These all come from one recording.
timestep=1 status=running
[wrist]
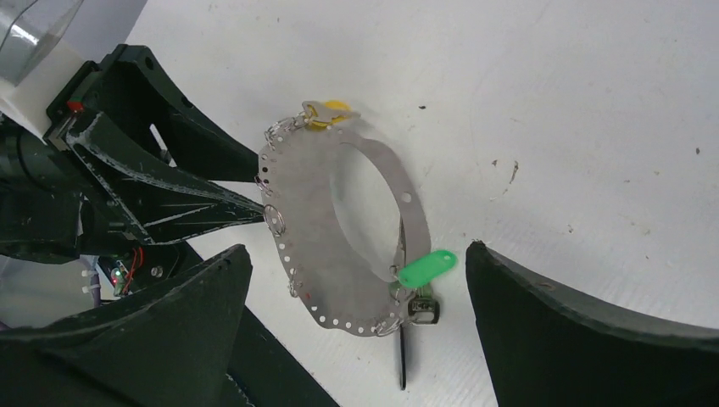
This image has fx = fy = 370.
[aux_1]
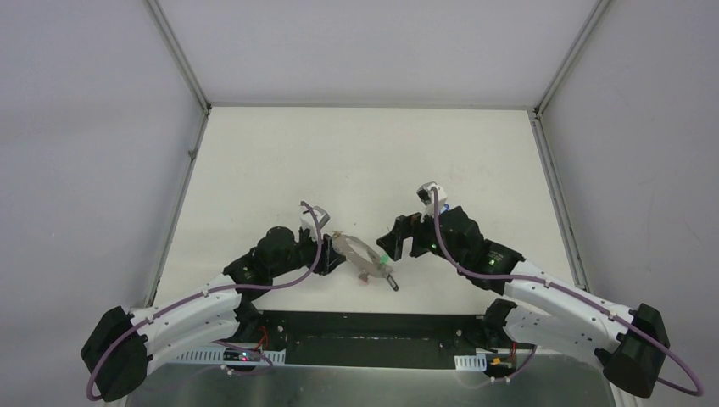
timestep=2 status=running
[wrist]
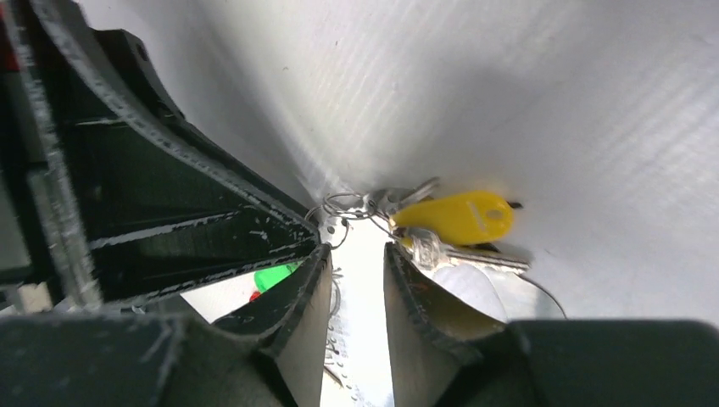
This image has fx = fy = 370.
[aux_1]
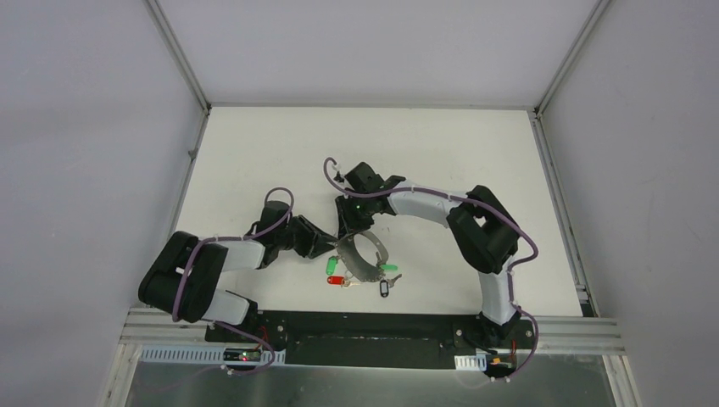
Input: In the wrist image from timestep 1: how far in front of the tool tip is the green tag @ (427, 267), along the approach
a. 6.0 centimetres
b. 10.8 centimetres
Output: a. 6.0 centimetres
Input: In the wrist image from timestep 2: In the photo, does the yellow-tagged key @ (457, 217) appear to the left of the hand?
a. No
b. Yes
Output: a. No
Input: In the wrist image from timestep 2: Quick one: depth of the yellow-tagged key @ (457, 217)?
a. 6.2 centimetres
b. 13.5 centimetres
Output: b. 13.5 centimetres
